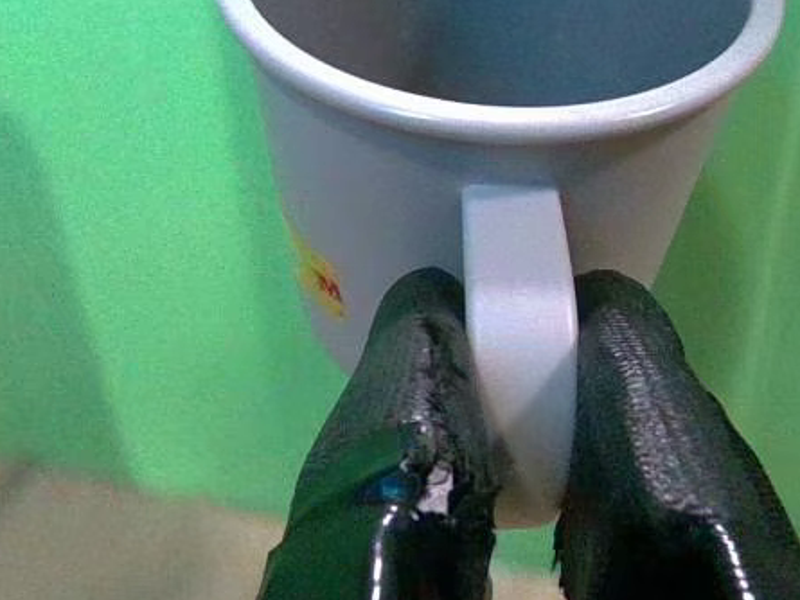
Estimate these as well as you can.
The object referred to as the handle at (516, 257) is roughly 3.8 cm long.
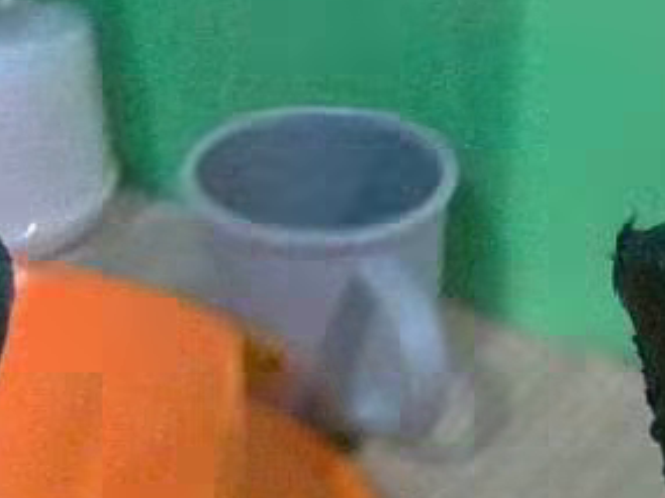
The object referred to as the mug is roughly 11.0 cm long.
